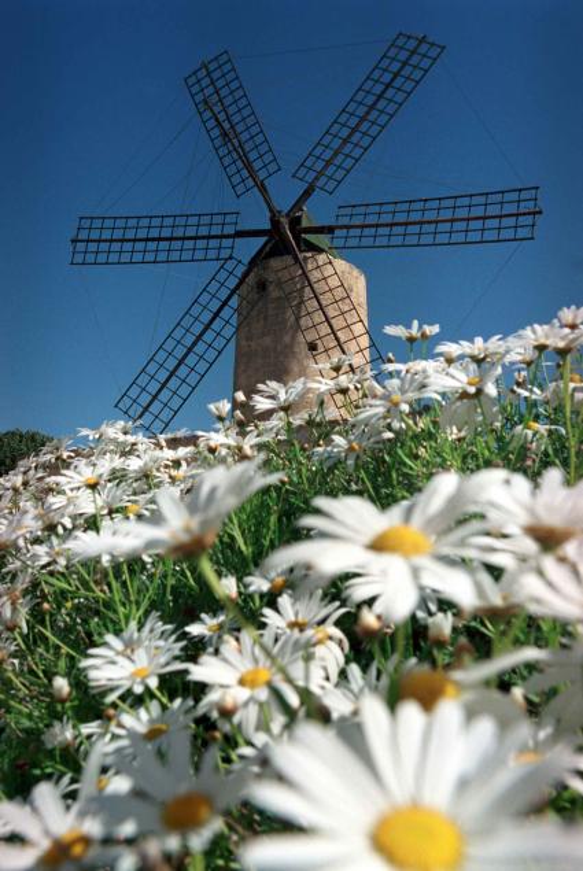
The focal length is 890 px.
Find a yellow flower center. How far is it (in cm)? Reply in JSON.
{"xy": [402, 541], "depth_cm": 23.4}
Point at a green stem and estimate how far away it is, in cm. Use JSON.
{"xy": [568, 414], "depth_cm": 38.1}
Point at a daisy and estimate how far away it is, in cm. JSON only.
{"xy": [394, 546], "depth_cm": 23.3}
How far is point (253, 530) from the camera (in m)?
0.546
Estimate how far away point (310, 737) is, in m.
0.193
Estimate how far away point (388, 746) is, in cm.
19.8
